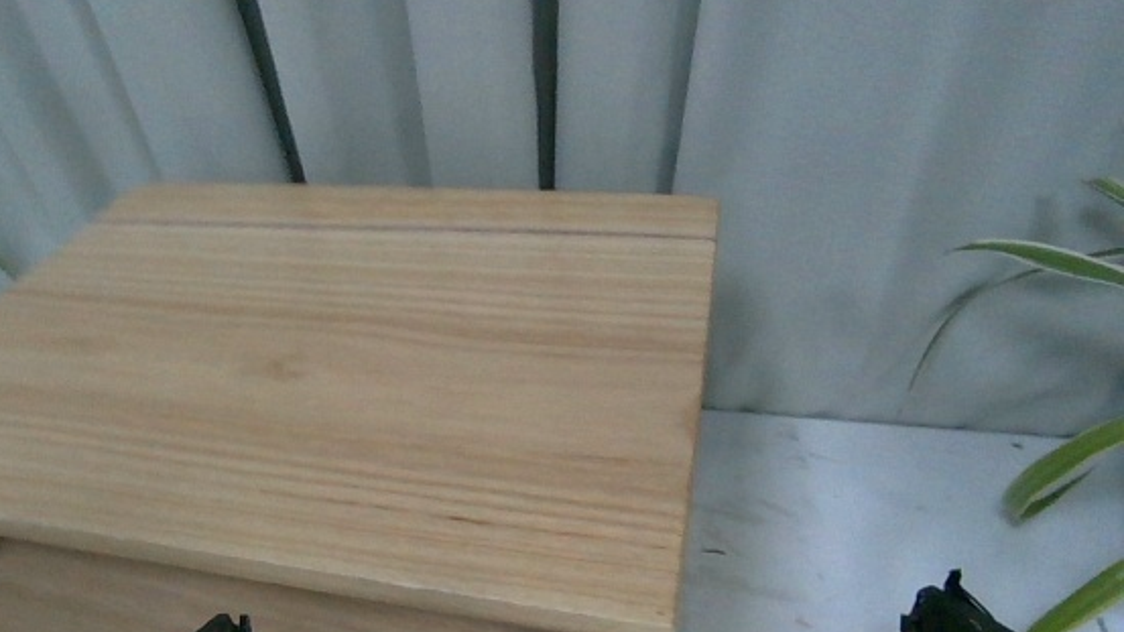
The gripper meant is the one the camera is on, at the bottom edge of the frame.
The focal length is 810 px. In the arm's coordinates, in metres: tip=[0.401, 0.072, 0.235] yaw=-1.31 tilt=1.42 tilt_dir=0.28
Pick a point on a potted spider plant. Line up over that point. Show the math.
Potted spider plant: at (1057, 472)
Where the gripper would land: below the image
Offset right in the image ≈ 0.268 m
Offset up in the image ≈ 0.242 m
Image right, in the arm's axes = (cos(yaw), sin(yaw)) = (cos(-1.31), sin(-1.31)) = (0.258, -0.966)
Image up, in the arm's axes = (-sin(yaw), cos(yaw)) = (0.966, 0.258)
Move = offset right * image right + offset up * image up = 0.268 * (0.258, -0.966) + 0.242 * (0.966, 0.258) = (0.303, -0.196) m
Target = tip + move = (0.401, 0.072) + (0.303, -0.196) = (0.704, -0.124) m
Distance to move = sqrt(0.303^2 + (-0.196)^2) = 0.361 m
Lined up before the move (within 0.02 m)? 0.361 >= 0.02, so no
